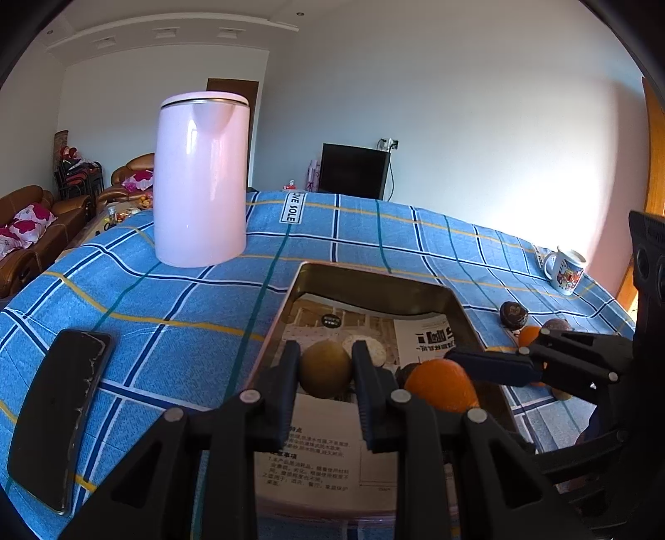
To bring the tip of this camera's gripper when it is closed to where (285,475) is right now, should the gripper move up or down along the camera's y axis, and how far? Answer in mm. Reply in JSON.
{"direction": "down", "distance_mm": 68}

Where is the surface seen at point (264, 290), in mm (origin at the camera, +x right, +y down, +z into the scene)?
(-63, 7, 260)

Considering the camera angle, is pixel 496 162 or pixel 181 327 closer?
pixel 181 327

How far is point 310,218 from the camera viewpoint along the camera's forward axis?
42.9 cm

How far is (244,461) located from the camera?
51 mm

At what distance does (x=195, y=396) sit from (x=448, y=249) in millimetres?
462

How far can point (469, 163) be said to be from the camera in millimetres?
1194

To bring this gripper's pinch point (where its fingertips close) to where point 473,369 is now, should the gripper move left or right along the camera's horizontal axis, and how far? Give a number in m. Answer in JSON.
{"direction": "right", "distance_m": 0.081}

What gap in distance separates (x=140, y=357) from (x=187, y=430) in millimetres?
137

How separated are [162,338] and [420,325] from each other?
0.783 feet

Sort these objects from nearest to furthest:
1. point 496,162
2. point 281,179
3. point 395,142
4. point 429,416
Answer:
point 429,416
point 496,162
point 395,142
point 281,179

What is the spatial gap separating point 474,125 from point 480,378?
5.215ft

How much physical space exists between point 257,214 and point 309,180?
7.192ft

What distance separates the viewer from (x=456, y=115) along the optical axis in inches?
45.15

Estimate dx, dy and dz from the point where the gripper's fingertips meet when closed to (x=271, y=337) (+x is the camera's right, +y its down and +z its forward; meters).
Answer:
(-0.031, -0.003, 0.013)

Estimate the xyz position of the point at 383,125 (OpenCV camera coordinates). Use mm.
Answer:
(449, -1217, 1638)

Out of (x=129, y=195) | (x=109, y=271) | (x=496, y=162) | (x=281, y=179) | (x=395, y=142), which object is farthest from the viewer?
(x=281, y=179)

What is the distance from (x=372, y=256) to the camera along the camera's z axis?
0.387 m

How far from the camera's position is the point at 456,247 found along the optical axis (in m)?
0.451

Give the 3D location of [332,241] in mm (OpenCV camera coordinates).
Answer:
(11, -68, 403)

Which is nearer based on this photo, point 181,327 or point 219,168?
point 181,327

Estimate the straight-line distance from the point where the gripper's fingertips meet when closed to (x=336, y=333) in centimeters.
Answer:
9.1

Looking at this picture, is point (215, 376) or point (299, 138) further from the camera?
point (299, 138)

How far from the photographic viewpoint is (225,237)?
0.303m

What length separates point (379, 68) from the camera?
1471 mm

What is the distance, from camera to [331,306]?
247mm

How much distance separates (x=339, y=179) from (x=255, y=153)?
267.1 centimetres
